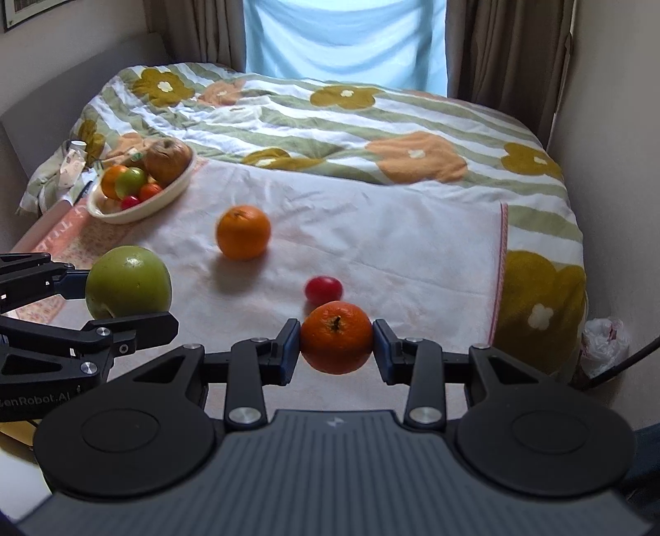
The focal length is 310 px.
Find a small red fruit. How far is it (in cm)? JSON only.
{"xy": [324, 287], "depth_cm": 27.1}
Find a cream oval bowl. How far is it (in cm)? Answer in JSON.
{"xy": [165, 198], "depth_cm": 37.1}
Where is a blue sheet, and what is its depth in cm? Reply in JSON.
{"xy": [347, 41], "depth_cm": 130.9}
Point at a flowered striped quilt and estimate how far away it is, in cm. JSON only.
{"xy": [371, 124], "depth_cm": 93.2}
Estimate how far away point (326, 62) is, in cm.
141.8
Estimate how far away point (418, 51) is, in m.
1.25
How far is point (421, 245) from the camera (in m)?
0.33
